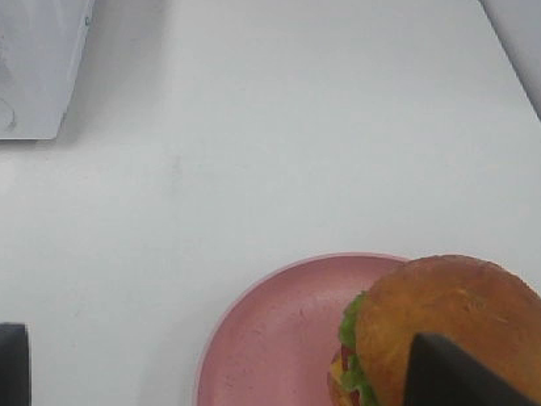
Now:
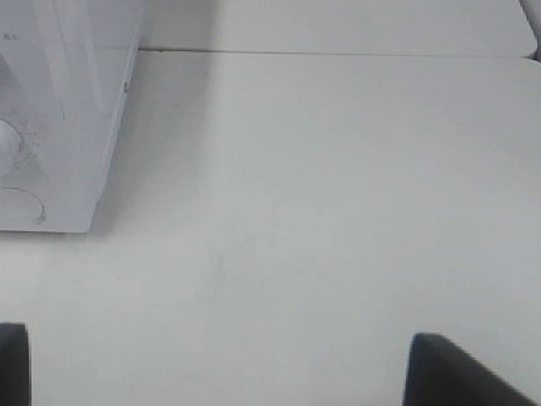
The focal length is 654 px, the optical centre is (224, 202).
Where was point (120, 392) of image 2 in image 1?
[88, 265]
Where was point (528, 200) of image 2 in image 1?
[449, 103]
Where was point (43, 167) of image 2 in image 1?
[12, 72]
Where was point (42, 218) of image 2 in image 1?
[13, 125]
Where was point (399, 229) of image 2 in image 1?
[336, 130]
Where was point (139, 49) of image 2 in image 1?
out of view
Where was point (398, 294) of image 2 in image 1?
[333, 181]
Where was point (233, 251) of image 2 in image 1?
[187, 153]
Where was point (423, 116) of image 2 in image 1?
[359, 39]
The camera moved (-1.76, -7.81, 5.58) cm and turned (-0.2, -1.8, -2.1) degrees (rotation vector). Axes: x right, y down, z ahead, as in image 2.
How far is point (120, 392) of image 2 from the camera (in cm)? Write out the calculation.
Match in image 1: (88, 265)
Lens distortion: small
Corrected for the turn = (88, 265) rotated by (0.2, 1.8, 2.1) degrees = (107, 258)
Shift in y = 258 − 392 = -134 px
Pixels from centre = 258 − 202 = 56 px
Depth = (focal length × move down − pixels from centre × move ahead) ÷ shift = (654 × (-7.81) − 56 × 5.58) ÷ (-134) = (-5107.74 − 312.48) ÷ (-134) = -5420.22 ÷ (-134) = 40.4 cm
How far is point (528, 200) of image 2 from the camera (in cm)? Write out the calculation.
Match in image 1: (449, 103)
Lens distortion: small
Corrected for the turn = (449, 103) rotated by (0.2, 1.8, 2.1) degrees = (476, 108)
Shift in y = 108 − 200 = -92 px
Pixels from centre = 108 − 202 = -94 px
Depth = (focal length × move down − pixels from centre × move ahead) ÷ shift = (654 × (-7.81) − (-94) × 5.58) ÷ (-92) = (-5107.74 − (-524.52)) ÷ (-92) = -4583.22 ÷ (-92) = 49.8 cm
